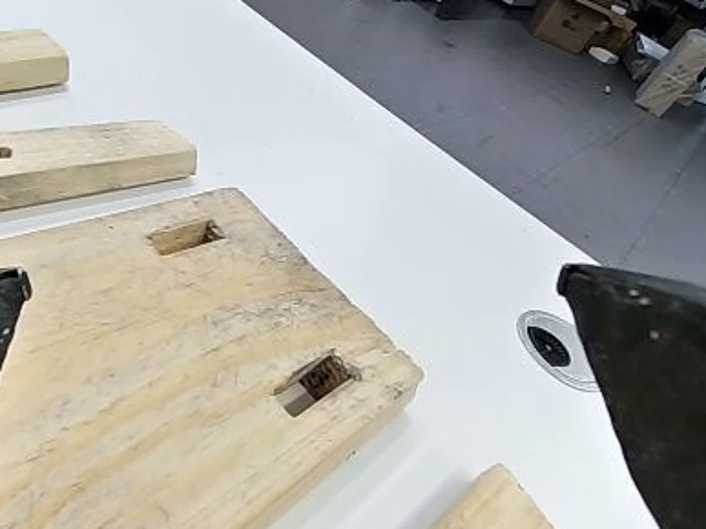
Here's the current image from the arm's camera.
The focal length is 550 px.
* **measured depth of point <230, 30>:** 48.2 centimeters
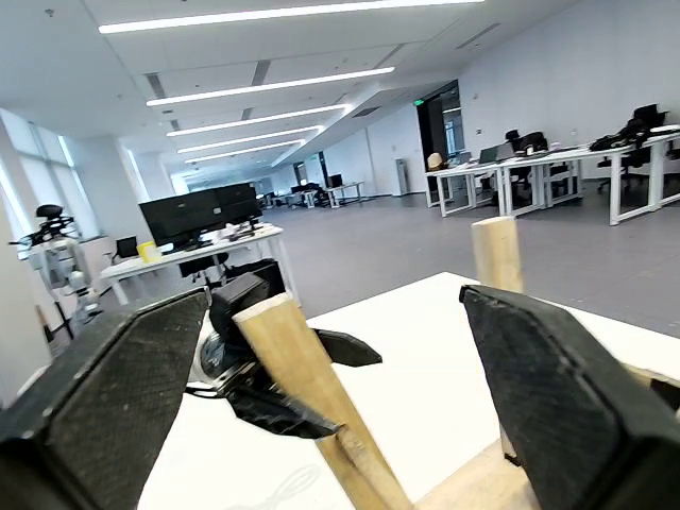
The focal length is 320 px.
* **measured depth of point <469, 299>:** 9.4 centimeters
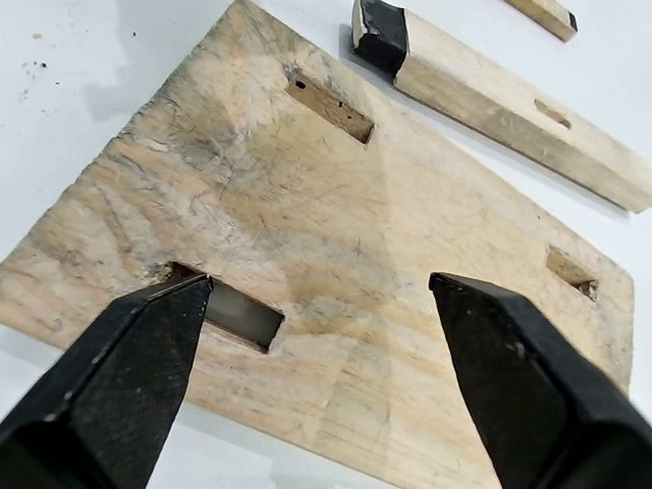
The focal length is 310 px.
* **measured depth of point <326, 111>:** 13.0 centimeters
